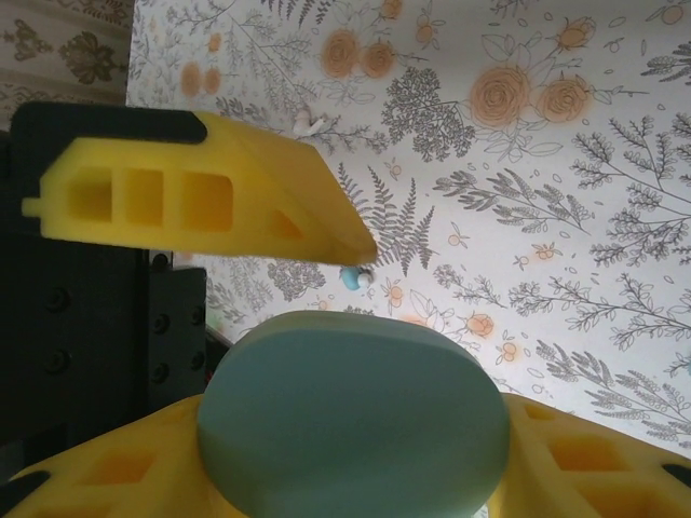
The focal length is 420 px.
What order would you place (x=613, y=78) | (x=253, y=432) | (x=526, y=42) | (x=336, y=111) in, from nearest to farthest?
(x=253, y=432) < (x=613, y=78) < (x=526, y=42) < (x=336, y=111)

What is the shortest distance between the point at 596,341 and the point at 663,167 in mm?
111

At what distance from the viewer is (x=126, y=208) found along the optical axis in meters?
0.076

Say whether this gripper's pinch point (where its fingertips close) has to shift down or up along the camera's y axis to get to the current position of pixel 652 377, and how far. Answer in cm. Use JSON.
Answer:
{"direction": "down", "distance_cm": 3.6}

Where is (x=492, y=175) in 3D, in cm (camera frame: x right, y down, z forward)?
(10.1, -5.9, 29.6)

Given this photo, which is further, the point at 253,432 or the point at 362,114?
the point at 362,114

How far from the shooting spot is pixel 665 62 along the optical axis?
0.766ft

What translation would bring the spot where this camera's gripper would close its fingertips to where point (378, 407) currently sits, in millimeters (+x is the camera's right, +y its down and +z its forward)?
(4, -9, -19)

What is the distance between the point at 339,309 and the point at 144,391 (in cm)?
26.7

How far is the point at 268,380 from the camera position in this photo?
0.074 metres

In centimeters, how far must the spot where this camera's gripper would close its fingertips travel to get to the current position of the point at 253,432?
2.7

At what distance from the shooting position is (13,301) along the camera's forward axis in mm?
92

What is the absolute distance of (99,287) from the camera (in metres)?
0.112

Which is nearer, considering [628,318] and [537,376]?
[628,318]

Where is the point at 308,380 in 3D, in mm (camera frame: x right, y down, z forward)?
(-7, 21, 74)

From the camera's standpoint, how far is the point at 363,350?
0.244ft

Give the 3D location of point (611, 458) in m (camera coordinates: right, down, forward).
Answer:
(0.041, 0.031, 0.065)

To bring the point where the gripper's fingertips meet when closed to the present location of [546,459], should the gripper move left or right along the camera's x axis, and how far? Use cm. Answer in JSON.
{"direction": "right", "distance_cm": 3.0}

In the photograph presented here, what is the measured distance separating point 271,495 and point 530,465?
1.73 inches

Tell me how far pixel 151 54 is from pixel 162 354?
1.727 feet

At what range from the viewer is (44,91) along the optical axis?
56.3cm

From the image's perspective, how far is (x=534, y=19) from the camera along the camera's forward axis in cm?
27.0

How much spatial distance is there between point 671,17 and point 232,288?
429mm

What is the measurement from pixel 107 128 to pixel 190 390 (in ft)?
0.322

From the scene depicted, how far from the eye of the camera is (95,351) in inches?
4.43

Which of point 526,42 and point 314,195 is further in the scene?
point 526,42

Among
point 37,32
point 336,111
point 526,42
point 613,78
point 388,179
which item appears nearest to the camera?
point 613,78
